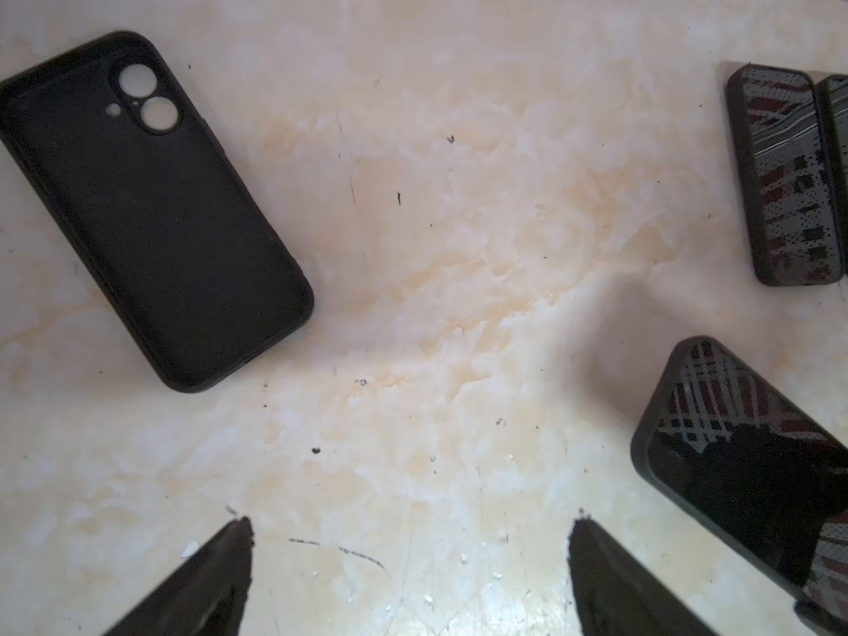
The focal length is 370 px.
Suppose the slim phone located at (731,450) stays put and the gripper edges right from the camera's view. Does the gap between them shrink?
yes
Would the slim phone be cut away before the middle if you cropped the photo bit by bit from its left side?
no
